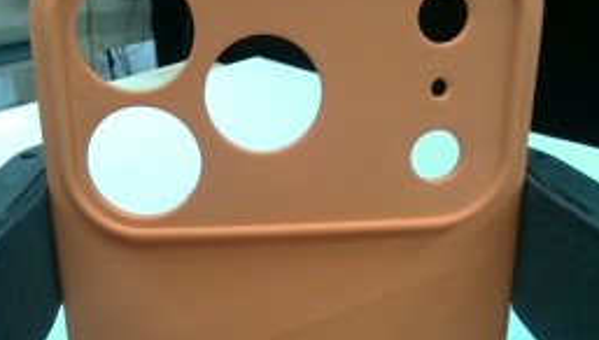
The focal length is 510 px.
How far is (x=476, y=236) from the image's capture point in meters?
0.083

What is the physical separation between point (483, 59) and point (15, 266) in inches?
2.77

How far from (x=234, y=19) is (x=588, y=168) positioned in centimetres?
42.6

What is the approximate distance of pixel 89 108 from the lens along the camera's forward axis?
0.217 feet

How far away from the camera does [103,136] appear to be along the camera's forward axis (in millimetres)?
400

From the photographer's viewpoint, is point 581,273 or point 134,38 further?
point 134,38

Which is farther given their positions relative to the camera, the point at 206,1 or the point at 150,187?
the point at 150,187

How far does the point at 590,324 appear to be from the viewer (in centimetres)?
7.3

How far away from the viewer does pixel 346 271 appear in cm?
8.2

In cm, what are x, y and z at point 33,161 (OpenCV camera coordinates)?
(-4.3, -0.1, 7.7)

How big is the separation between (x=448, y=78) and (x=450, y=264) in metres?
0.030

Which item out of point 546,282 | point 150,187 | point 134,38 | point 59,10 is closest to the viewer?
point 59,10

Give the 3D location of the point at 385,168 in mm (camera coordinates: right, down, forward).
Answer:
(12, 0, 77)

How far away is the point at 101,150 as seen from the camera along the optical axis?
379 millimetres

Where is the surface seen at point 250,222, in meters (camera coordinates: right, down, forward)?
(-0.008, 0.008, 0.078)

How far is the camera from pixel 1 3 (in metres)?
1.288

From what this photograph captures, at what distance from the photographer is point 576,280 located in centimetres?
7.5

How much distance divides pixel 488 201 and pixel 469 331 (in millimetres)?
22

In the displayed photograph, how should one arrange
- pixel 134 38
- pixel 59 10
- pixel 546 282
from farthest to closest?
pixel 134 38
pixel 546 282
pixel 59 10

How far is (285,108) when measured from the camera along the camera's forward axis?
0.489 meters

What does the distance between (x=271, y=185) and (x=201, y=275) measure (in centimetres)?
1.8

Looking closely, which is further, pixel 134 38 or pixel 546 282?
pixel 134 38
